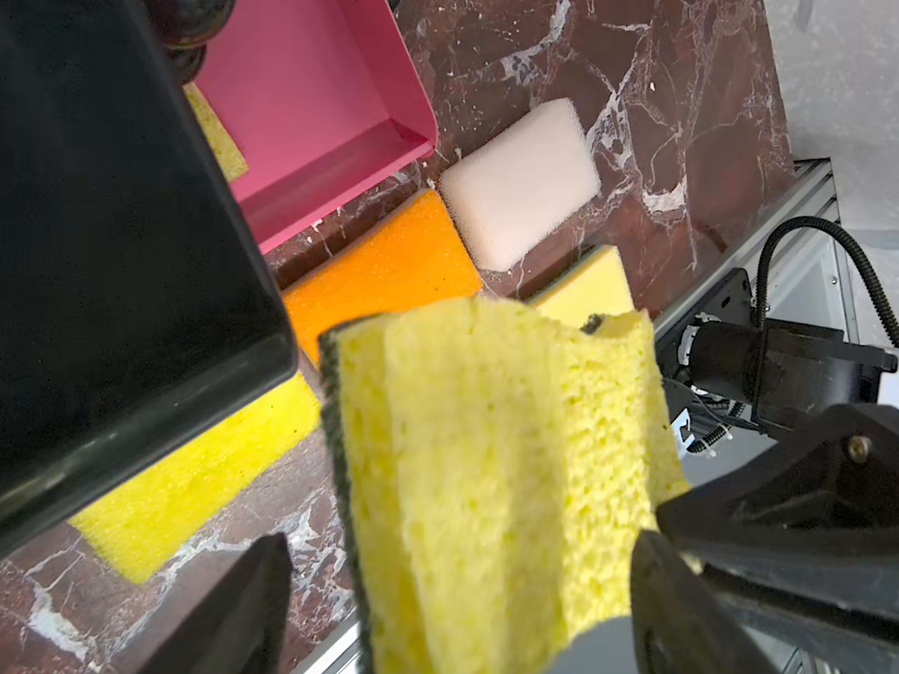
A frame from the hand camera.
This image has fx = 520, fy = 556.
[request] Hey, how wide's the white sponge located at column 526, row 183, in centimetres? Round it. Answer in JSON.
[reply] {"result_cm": 7}
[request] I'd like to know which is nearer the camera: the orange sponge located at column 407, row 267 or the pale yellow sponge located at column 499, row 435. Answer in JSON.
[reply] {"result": "pale yellow sponge"}
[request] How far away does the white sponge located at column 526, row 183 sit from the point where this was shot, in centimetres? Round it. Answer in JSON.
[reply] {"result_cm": 35}
